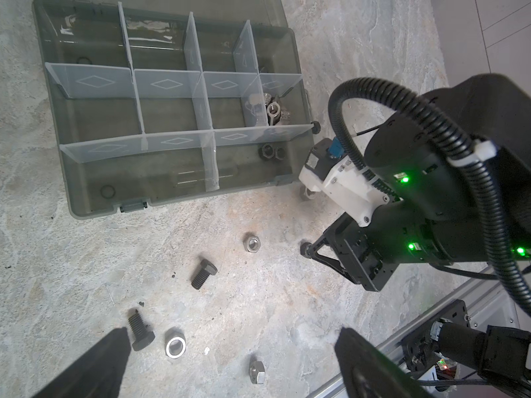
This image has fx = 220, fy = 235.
A card covers exactly one half of the image, right or left. Which half must it be if the part of the grey-green organizer case near (98, 116) is hidden? left
If the grey-green organizer case near (98, 116) must end up exactly halfway across the photo, which way does it travel, left or right? right
